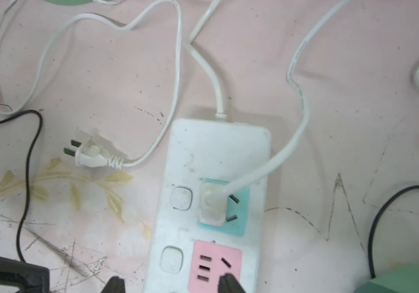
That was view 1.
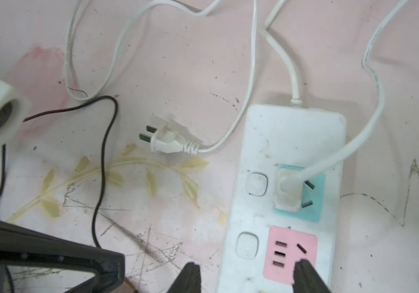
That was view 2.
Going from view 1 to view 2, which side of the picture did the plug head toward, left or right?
Right
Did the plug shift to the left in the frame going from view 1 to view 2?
No
